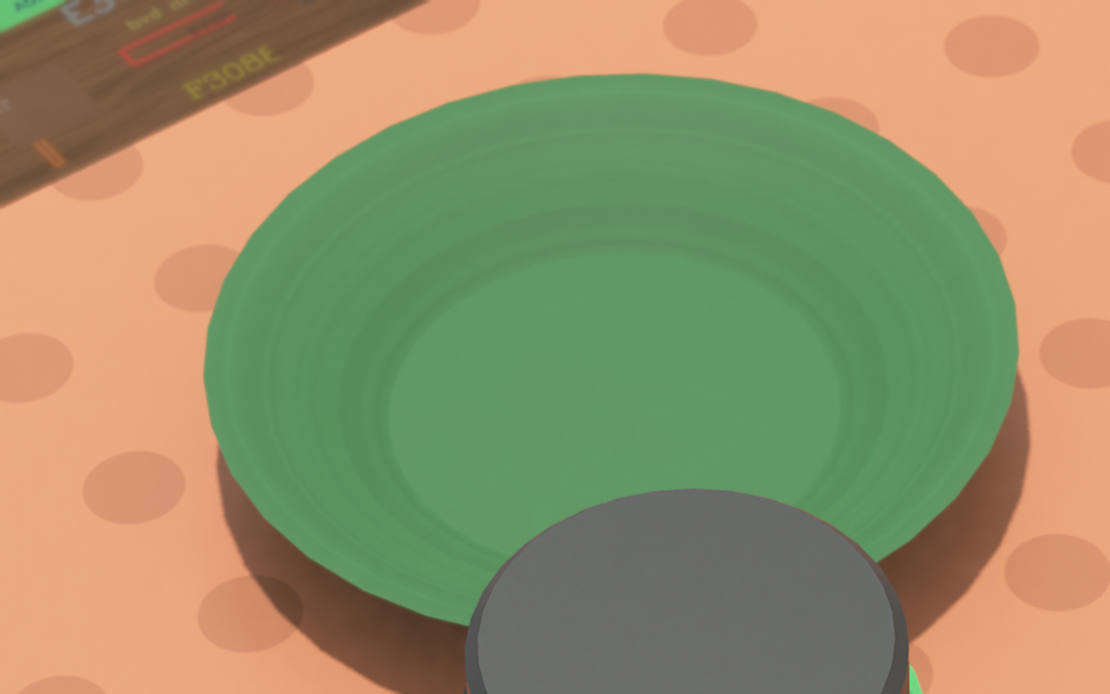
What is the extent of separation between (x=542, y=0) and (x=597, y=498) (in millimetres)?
148

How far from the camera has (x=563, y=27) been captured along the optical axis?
104.5cm

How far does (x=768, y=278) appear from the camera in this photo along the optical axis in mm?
980

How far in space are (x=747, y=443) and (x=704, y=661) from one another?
22.6 cm

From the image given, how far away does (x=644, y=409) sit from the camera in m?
0.958

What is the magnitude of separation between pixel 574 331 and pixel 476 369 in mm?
21

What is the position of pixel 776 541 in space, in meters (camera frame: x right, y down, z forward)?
(0.032, 0.028, 0.742)

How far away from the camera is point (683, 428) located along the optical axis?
954 millimetres

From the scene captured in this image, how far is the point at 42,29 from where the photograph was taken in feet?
8.160

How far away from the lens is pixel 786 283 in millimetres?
978

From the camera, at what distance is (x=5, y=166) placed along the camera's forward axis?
241.5 centimetres

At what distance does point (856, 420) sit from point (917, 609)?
44 mm

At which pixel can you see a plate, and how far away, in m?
(603, 328), 0.974 m

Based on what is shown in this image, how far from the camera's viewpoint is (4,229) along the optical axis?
3.312ft

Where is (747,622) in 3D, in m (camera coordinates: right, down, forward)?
(0.027, 0.039, 0.731)

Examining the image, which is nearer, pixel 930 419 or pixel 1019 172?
pixel 930 419

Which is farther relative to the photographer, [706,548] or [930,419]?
[930,419]

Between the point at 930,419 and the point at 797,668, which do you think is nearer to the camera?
the point at 797,668
